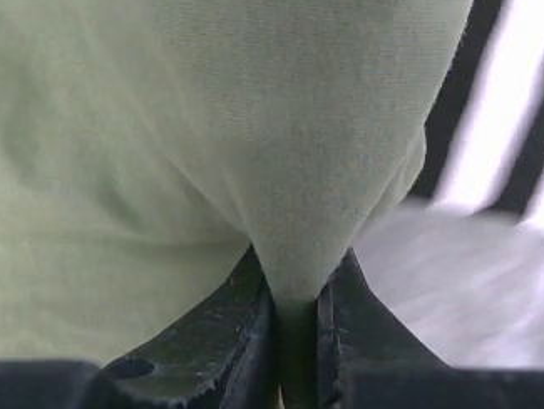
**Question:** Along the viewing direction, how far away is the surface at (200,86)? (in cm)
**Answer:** approximately 12.8cm

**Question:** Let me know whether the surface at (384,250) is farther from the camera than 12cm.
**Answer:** yes

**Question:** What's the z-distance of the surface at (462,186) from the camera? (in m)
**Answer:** approximately 0.226m

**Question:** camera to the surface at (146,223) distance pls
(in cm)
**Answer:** approximately 16.8cm

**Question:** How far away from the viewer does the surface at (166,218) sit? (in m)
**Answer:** approximately 0.165m

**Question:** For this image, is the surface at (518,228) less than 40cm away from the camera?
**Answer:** yes

